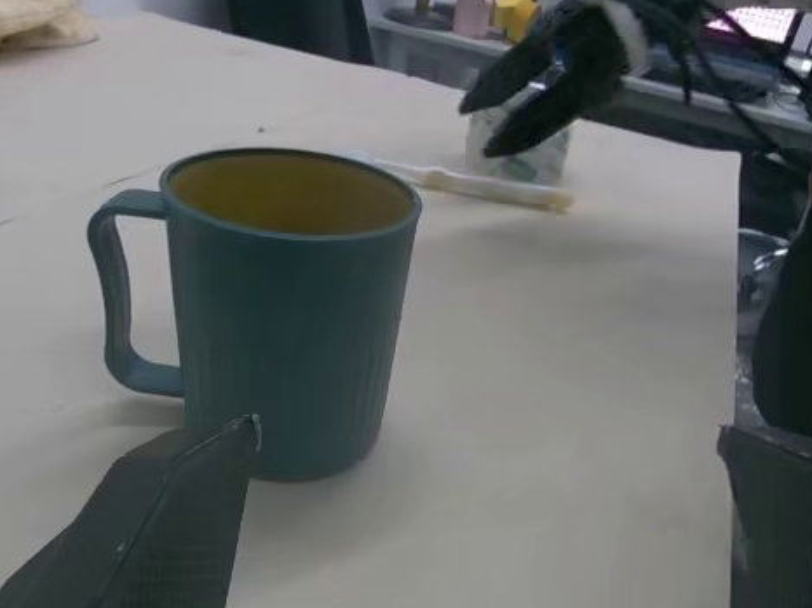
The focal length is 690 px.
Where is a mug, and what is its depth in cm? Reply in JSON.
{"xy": [291, 243], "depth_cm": 18.8}
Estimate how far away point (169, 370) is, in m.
0.259
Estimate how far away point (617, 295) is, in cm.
40.5
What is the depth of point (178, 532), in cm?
7.1
